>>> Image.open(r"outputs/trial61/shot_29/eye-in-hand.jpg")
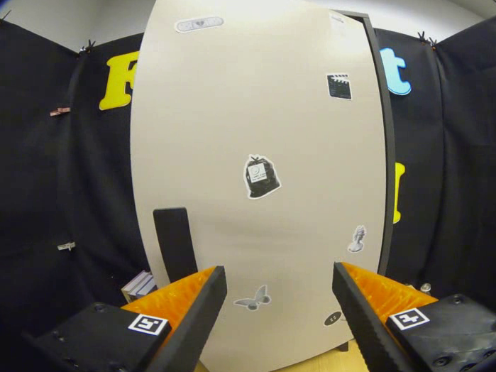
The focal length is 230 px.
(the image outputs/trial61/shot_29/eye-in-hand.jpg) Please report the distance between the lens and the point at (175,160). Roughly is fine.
23 centimetres

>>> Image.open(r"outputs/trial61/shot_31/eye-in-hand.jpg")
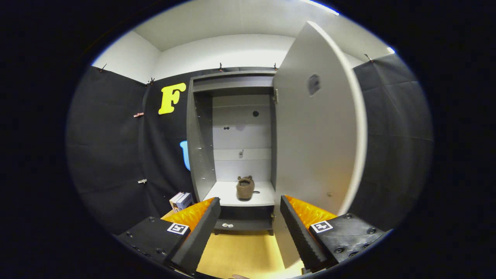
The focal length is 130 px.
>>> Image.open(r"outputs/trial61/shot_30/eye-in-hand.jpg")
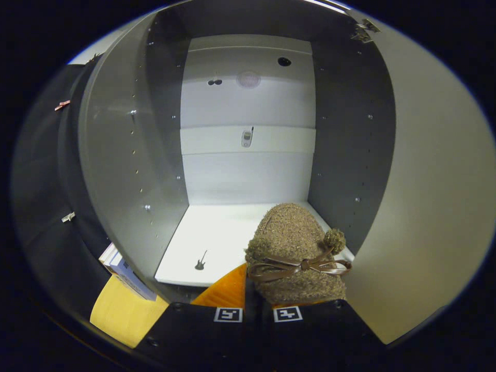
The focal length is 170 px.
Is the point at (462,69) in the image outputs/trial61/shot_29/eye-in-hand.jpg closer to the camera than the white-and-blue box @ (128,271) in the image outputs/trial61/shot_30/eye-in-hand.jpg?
Nope

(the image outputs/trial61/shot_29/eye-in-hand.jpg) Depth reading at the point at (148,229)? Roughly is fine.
23 centimetres

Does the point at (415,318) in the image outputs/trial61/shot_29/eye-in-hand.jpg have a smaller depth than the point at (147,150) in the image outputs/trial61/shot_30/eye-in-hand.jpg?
Yep

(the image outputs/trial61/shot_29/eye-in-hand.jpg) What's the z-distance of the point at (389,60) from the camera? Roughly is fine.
73 centimetres

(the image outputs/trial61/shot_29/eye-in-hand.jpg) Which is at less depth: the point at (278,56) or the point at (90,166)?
The point at (278,56)

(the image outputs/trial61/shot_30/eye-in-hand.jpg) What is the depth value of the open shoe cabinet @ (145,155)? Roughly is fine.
23 centimetres

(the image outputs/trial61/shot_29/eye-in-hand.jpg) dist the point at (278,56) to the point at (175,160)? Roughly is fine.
19 centimetres

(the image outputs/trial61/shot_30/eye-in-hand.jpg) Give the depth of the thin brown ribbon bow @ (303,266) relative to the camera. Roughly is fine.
10 centimetres

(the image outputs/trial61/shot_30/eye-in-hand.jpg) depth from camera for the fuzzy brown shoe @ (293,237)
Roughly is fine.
14 centimetres

